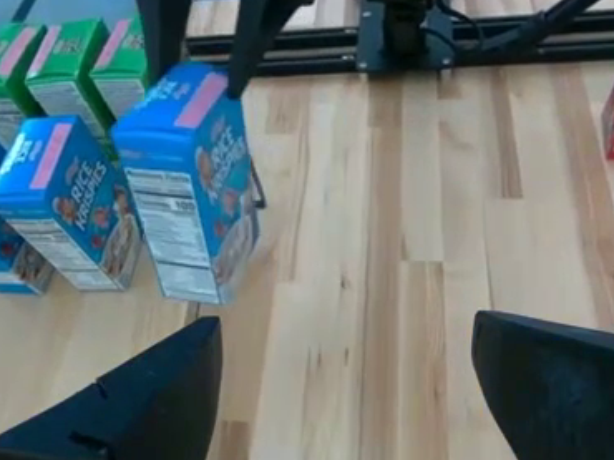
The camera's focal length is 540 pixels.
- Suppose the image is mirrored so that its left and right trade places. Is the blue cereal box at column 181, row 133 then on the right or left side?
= right
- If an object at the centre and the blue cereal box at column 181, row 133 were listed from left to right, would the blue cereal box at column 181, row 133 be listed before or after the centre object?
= before
